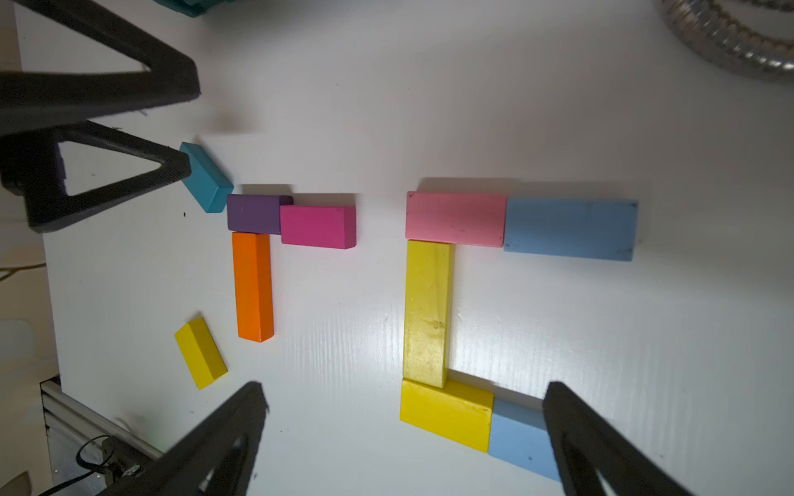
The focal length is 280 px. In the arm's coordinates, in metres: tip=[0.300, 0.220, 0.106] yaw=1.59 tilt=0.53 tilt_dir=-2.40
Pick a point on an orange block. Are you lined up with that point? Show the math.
Orange block: pixel (249, 245)
Where the gripper would land: (450, 321)
Gap right in the image ≈ -0.166 m
Gap up in the image ≈ 0.040 m
Image right, in the arm's axes = (cos(yaw), sin(yaw)) = (cos(1.59), sin(1.59)) = (-0.019, 1.000)
Image up, in the arm's axes = (-sin(yaw), cos(yaw)) = (-1.000, -0.019)
Move = gap right * image right + gap up * image up = -0.166 * (-0.019, 1.000) + 0.040 * (-1.000, -0.019) = (-0.037, -0.167) m
New position = tip + move = (0.300, 0.220) + (-0.037, -0.167) = (0.263, 0.053) m
Distance to move = sqrt((-0.037)^2 + (-0.167)^2) = 0.171 m
Lined up (within 0.02 m)? 0.171 >= 0.02, so no
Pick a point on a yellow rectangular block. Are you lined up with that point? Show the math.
Yellow rectangular block: pixel (453, 410)
Where the gripper would land: (450, 321)
Gap right in the image ≈ 0.003 m
Gap up in the image ≈ -0.054 m
Image right, in the arm's axes = (cos(yaw), sin(yaw)) = (cos(1.59), sin(1.59)) = (-0.019, 1.000)
Image up, in the arm's axes = (-sin(yaw), cos(yaw)) = (-1.000, -0.019)
Move = gap right * image right + gap up * image up = 0.003 * (-0.019, 1.000) + (-0.054) * (-1.000, -0.019) = (0.054, 0.004) m
New position = tip + move = (0.300, 0.220) + (0.054, 0.004) = (0.354, 0.224) m
Distance to move = sqrt(0.054^2 + 0.004^2) = 0.054 m
Lined up (within 0.02 m)? 0.054 >= 0.02, so no
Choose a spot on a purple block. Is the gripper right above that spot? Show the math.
Purple block: pixel (254, 215)
Where the gripper would land: (450, 321)
Gap right in the image ≈ -0.156 m
Gap up in the image ≈ 0.063 m
Image right, in the arm's axes = (cos(yaw), sin(yaw)) = (cos(1.59), sin(1.59)) = (-0.019, 1.000)
Image up, in the arm's axes = (-sin(yaw), cos(yaw)) = (-1.000, -0.019)
Move = gap right * image right + gap up * image up = -0.156 * (-0.019, 1.000) + 0.063 * (-1.000, -0.019) = (-0.060, -0.157) m
New position = tip + move = (0.300, 0.220) + (-0.060, -0.157) = (0.240, 0.063) m
Distance to move = sqrt((-0.060)^2 + (-0.157)^2) = 0.168 m
Lined up (within 0.02 m)? 0.168 >= 0.02, so no
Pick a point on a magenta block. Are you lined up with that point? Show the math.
Magenta block: pixel (312, 226)
Where the gripper would land: (450, 321)
Gap right in the image ≈ -0.098 m
Gap up in the image ≈ 0.055 m
Image right, in the arm's axes = (cos(yaw), sin(yaw)) = (cos(1.59), sin(1.59)) = (-0.019, 1.000)
Image up, in the arm's axes = (-sin(yaw), cos(yaw)) = (-1.000, -0.019)
Move = gap right * image right + gap up * image up = -0.098 * (-0.019, 1.000) + 0.055 * (-1.000, -0.019) = (-0.053, -0.099) m
New position = tip + move = (0.300, 0.220) + (-0.053, -0.099) = (0.247, 0.121) m
Distance to move = sqrt((-0.053)^2 + (-0.099)^2) = 0.112 m
Lined up (within 0.02 m)? 0.112 >= 0.02, so no
